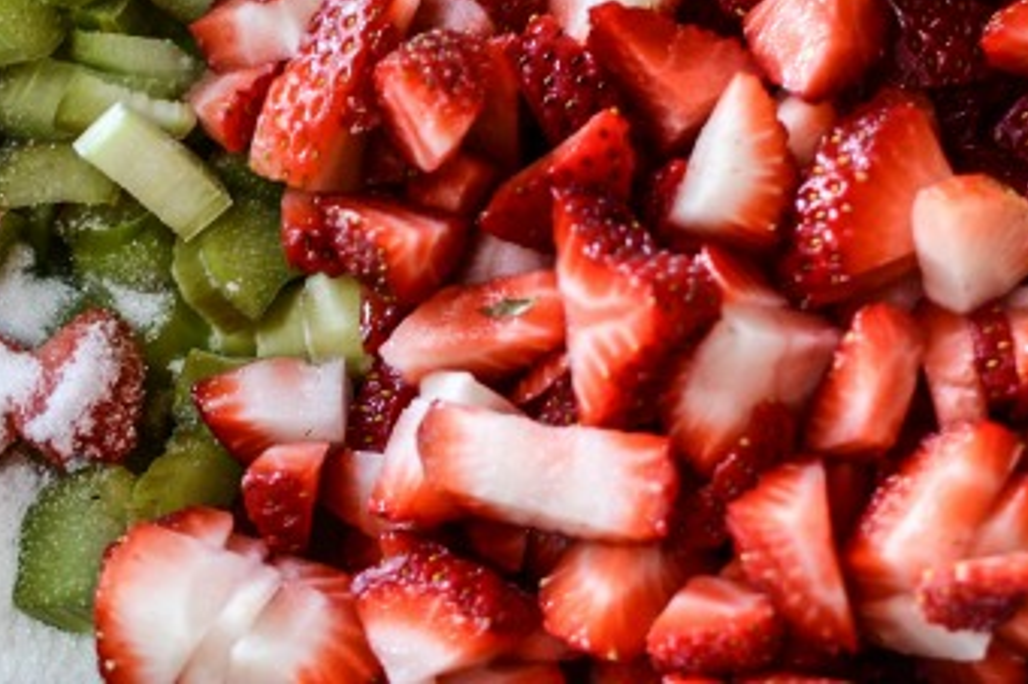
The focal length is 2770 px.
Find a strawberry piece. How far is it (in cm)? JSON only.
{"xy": [551, 473], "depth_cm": 33.0}
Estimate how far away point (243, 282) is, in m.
0.366
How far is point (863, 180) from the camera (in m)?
0.330
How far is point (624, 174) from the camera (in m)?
0.342
